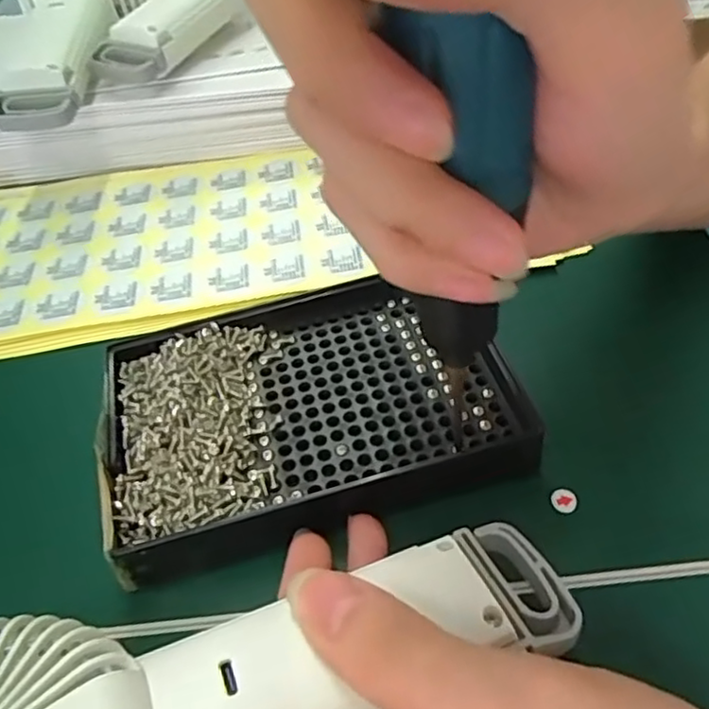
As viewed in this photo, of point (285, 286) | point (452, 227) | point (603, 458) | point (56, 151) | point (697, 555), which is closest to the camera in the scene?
point (452, 227)

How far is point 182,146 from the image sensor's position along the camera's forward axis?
14.55 inches

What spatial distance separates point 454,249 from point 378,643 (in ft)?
0.272

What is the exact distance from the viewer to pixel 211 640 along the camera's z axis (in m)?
0.160

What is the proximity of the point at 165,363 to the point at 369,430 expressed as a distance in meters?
0.080

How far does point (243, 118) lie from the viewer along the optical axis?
14.12 inches

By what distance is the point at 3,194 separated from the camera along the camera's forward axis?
367mm

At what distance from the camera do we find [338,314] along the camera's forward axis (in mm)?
268

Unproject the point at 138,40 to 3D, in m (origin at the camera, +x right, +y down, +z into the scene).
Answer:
(-0.111, -0.161, 0.340)

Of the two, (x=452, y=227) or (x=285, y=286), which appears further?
(x=285, y=286)

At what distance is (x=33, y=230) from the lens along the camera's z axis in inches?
13.36

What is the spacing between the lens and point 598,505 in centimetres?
21.6

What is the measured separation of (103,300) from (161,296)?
0.087 ft

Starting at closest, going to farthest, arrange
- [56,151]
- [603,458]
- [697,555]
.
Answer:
1. [697,555]
2. [603,458]
3. [56,151]

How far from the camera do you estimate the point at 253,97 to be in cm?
34.9

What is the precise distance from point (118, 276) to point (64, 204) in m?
0.077

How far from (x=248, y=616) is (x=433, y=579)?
1.87 inches

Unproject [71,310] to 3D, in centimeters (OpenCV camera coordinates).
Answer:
(-12.6, -2.0, 29.6)

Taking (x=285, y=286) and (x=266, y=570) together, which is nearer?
(x=266, y=570)

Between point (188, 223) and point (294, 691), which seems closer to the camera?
point (294, 691)

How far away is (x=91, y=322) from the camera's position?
29.1 centimetres

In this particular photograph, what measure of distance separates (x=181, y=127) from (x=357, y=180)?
26.4 centimetres

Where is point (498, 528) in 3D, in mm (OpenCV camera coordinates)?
(41, 50, 191)
